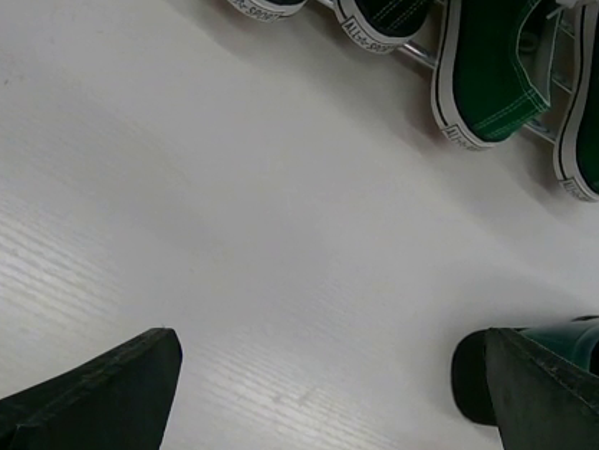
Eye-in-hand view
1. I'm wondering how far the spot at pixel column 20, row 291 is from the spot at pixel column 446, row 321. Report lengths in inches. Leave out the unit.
11.1
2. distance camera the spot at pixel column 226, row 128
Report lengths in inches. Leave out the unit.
14.5
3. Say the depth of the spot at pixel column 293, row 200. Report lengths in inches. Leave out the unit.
14.9
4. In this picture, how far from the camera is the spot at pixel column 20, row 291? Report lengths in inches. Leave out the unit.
11.8
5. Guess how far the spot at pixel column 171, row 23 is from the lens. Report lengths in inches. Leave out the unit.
14.4
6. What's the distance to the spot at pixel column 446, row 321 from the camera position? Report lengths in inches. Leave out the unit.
16.3
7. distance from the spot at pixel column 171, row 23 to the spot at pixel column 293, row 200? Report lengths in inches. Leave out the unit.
5.2
